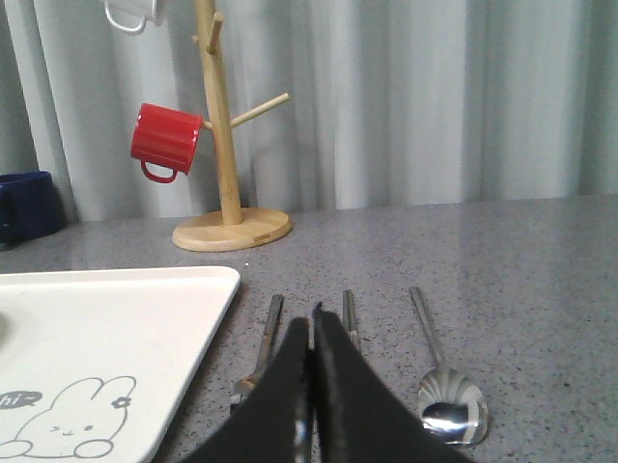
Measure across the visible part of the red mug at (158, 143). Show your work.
True size: about 6.8 cm
Edge pixels: (132, 137), (194, 153)
Size in pixels = sqrt((194 - 132)^2 + (153 - 137)^2) = 64 px
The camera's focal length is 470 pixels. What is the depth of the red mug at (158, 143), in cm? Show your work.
Distance = focal length * true size / size in pixels = 470 * 6.8 / 64 = 49.9 cm
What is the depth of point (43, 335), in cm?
38.0
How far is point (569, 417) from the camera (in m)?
0.26
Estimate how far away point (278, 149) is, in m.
0.67
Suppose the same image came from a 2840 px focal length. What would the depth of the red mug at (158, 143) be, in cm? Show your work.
Distance = focal length * true size / size in pixels = 2840 * 6.8 / 64 = 301.8 cm
